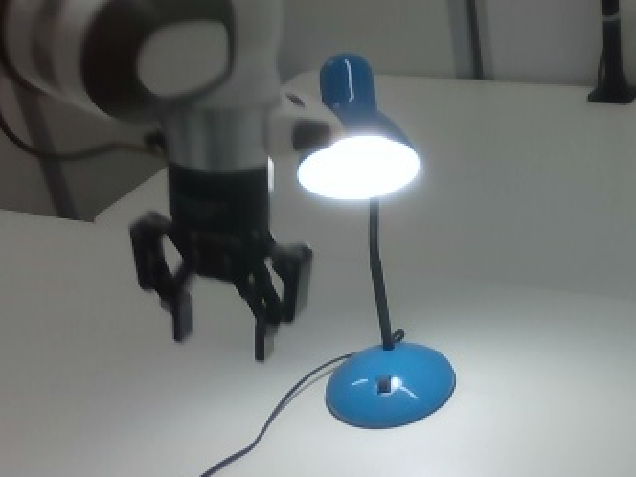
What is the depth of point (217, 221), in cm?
84.3
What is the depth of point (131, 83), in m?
0.699
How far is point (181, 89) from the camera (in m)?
0.724
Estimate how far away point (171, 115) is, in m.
0.800
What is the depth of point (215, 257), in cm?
88.8
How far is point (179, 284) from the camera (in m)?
0.905
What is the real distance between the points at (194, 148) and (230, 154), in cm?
2.5
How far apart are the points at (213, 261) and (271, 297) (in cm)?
5.5
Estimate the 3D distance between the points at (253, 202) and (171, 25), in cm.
17.7
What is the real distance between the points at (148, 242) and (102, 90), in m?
0.215
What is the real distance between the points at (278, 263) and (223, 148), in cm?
11.0
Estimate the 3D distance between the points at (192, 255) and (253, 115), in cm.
13.5
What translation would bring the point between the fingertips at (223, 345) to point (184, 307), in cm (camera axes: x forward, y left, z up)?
-1.1, 2.9, 3.1
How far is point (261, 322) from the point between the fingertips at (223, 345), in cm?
5.8
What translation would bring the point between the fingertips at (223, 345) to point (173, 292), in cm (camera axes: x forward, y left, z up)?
-3.0, 3.4, 4.3
